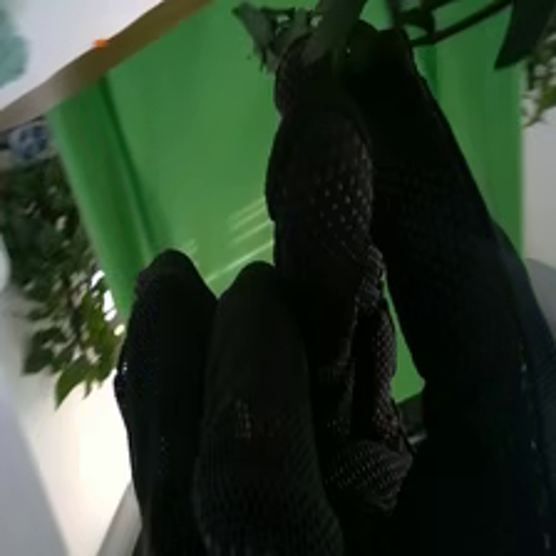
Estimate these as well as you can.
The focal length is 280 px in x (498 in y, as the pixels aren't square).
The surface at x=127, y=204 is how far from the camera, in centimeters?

133.2cm or so.

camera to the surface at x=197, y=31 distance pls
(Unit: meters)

1.146m, roughly.

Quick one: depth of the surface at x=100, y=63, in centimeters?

The depth is 32.3cm.

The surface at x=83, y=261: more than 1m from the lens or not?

Yes

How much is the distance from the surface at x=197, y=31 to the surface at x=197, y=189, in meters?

I get 0.373m.

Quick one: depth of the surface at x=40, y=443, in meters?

Looks like 2.325m.

